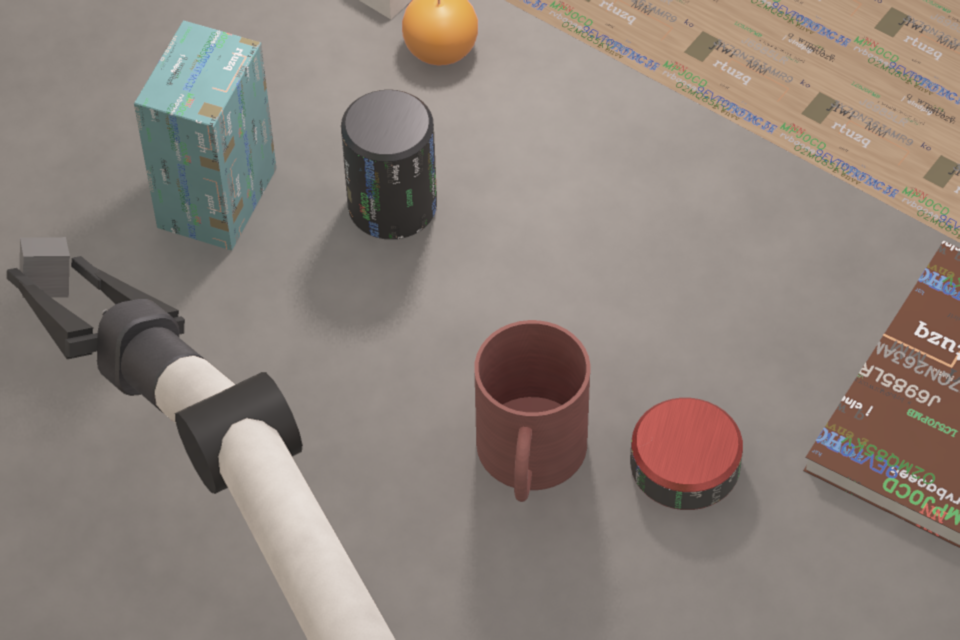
pixel (754, 9) z-depth (m): 3.34
camera-to-box @ (206, 134) distance (m): 2.01
pixel (369, 180) depth value (m): 2.07
the cube @ (46, 264) depth (from camera) (m): 1.83
closest between the can @ (389, 164) and pixel (274, 502): pixel (274, 502)
pixel (896, 409) camera range (m): 2.00
straight-line distance the mug @ (532, 384) to the can @ (389, 164) (m): 0.21
